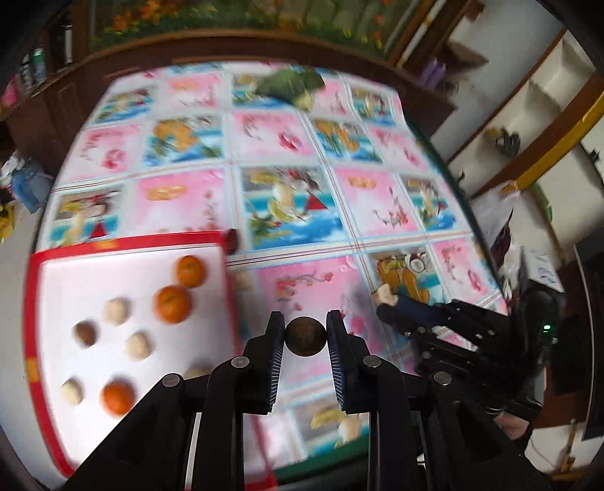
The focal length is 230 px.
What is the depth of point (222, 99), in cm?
34.0
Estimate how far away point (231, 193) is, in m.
0.273
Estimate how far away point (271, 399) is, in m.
0.069
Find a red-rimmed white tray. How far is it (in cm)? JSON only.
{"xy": [124, 241], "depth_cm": 19.8}
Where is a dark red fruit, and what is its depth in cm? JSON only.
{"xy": [231, 241], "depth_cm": 23.7}
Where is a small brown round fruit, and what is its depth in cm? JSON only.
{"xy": [306, 337], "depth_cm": 11.7}
